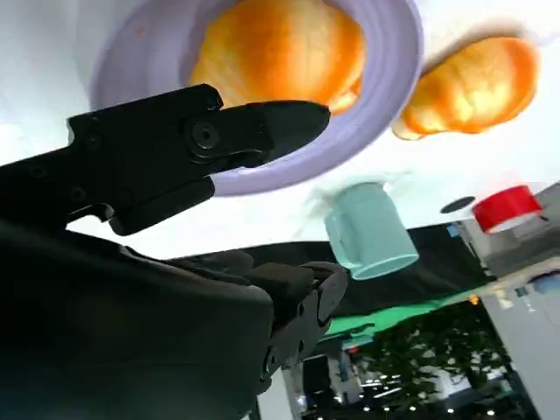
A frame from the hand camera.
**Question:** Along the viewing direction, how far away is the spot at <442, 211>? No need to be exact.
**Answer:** 58 centimetres

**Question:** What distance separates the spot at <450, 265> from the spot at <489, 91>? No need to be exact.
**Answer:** 80 centimetres

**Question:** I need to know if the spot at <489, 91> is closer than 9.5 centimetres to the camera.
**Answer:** no

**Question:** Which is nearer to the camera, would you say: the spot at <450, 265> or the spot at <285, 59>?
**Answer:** the spot at <285, 59>

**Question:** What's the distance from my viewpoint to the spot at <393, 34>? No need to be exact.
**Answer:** 20 centimetres

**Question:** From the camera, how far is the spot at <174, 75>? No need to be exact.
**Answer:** 19 centimetres

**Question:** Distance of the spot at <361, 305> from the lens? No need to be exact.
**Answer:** 84 centimetres

